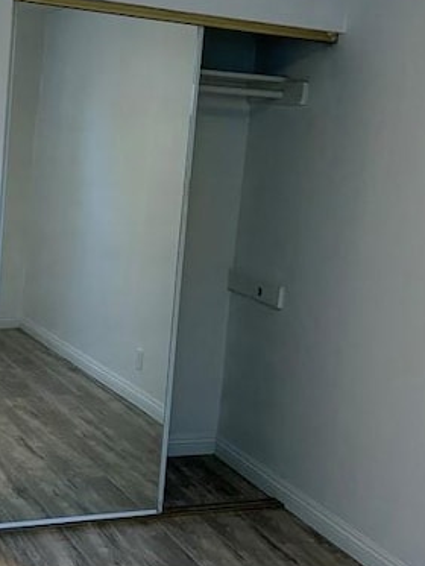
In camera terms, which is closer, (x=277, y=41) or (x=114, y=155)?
(x=114, y=155)

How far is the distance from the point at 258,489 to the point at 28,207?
1.73 meters

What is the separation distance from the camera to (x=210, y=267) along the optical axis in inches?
180

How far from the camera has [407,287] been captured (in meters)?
3.53

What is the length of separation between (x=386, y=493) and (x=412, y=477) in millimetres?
168

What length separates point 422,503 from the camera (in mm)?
3461

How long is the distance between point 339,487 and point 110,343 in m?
1.08

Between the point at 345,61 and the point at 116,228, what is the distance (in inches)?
45.6

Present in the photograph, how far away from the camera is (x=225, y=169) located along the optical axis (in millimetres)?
4506

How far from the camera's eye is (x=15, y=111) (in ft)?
11.1

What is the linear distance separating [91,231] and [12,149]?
1.54 ft

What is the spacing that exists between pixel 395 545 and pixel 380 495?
0.18 m

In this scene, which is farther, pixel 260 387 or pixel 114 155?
pixel 260 387

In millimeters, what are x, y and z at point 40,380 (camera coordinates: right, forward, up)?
(-671, 3667, -377)

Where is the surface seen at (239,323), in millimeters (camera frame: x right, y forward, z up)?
(122, 4561, -192)

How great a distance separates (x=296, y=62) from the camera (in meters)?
4.19

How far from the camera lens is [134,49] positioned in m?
3.54

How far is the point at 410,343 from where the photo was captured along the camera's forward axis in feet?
11.5

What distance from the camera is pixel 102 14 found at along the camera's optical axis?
3441mm

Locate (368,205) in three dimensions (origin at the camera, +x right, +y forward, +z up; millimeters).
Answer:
(596, 3728, 302)
